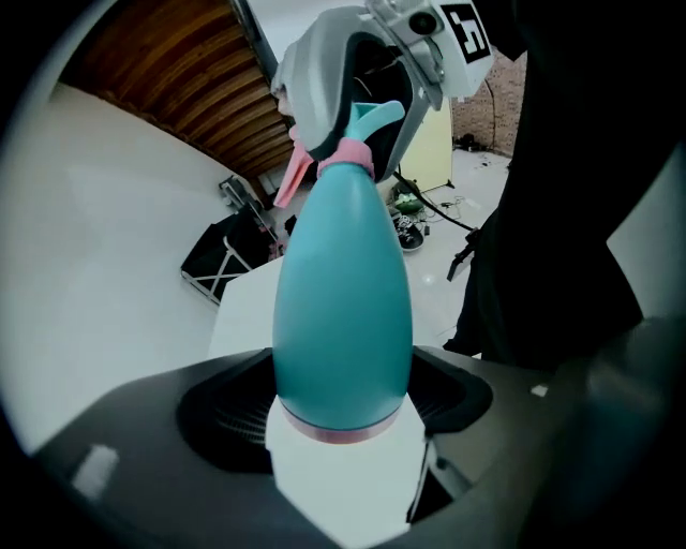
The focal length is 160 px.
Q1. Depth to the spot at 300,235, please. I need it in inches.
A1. Approximately 2.4 in.

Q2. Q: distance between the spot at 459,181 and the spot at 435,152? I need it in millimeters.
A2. Approximately 697 mm.

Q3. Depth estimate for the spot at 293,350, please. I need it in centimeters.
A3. Approximately 6.0 cm.

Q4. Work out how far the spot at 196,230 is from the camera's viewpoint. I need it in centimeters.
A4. Approximately 120.1 cm.

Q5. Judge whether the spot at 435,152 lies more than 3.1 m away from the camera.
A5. No.

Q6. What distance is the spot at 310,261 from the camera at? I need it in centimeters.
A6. Approximately 5.7 cm.

